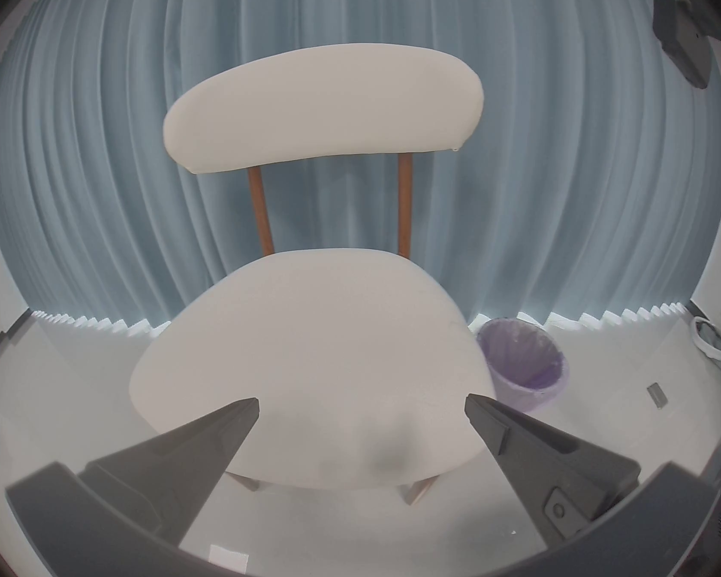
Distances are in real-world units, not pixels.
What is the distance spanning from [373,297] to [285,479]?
21.8 centimetres

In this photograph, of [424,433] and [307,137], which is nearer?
[424,433]

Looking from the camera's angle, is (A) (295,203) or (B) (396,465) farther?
(A) (295,203)

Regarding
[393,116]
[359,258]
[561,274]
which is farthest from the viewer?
[561,274]

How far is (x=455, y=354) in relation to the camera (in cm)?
20.2

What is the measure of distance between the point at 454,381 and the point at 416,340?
0.186ft

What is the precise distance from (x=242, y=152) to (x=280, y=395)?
1.211ft

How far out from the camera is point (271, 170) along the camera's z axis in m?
0.464

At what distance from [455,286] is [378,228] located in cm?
31.8

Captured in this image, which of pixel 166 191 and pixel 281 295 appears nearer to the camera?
pixel 281 295

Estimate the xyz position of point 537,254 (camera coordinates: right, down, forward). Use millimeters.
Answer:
(561, -110, 585)

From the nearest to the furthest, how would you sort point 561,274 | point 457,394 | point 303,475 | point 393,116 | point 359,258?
point 303,475
point 457,394
point 393,116
point 359,258
point 561,274

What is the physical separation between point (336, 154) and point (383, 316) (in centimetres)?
30.0

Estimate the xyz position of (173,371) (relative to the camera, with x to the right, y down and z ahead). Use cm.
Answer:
(-20.1, 8.8, 18.4)

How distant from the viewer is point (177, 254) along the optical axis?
593 mm

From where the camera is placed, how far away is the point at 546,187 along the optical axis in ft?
1.600

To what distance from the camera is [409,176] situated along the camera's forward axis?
383 mm

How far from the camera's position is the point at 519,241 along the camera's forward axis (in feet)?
2.024

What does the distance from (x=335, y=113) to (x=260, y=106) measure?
11.5 cm

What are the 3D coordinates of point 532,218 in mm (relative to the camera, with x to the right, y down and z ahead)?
(524, -216, 558)

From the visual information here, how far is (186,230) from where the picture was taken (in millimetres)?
557

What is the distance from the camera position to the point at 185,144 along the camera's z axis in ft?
0.819

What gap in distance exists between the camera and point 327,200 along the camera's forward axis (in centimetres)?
55.1
